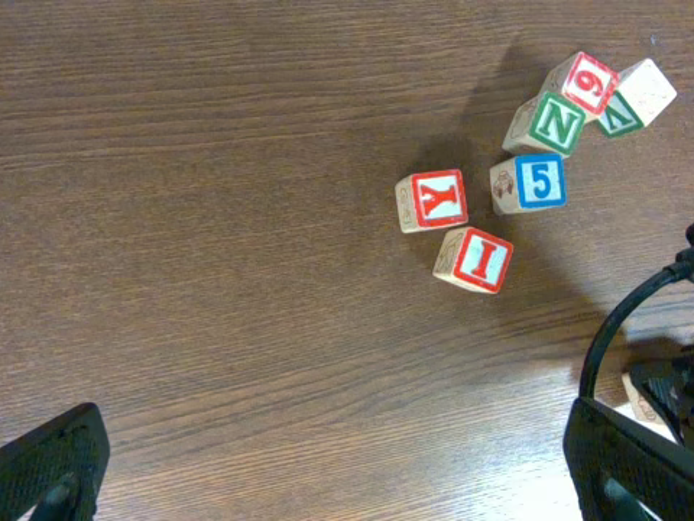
distance from camera to point (667,413) = 25.8cm
point (129,52)/point (684,174) closer to camera = point (129,52)
deeper object, point (88,64) vs point (647,329) = point (647,329)
point (466,379) camera depth = 29.4cm
